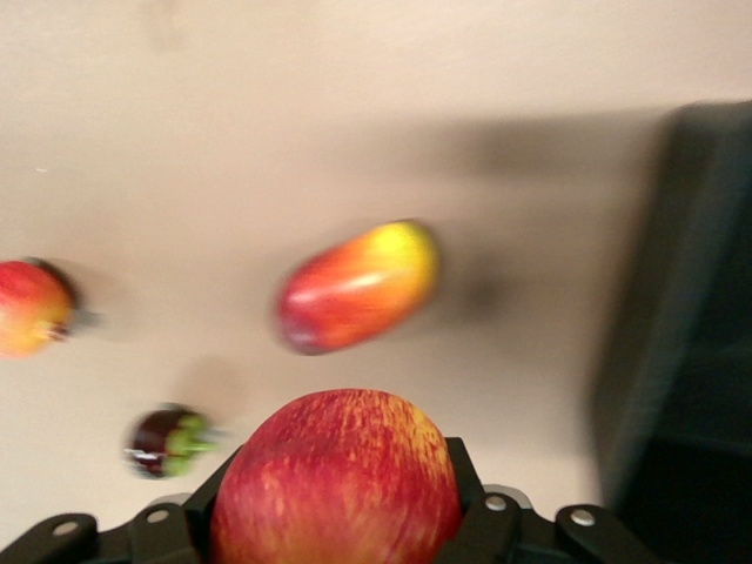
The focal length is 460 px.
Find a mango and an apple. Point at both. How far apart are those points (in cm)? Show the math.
Mango: pixel (358, 289), depth ≈ 27.4 cm
Apple: pixel (335, 481), depth ≈ 10.0 cm
Difference in the image plane ≈ 4.2 cm
Depth difference = 27.4 - 10.0 = 17.4 cm
Straight-line distance = √(difference in the image plane² + depth difference²) = √(4.2² + 17.4²) = 17.9 cm
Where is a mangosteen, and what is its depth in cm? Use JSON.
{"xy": [169, 440], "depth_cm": 39.9}
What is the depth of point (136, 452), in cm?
40.1
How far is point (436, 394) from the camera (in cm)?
36.0
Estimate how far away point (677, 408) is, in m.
0.314
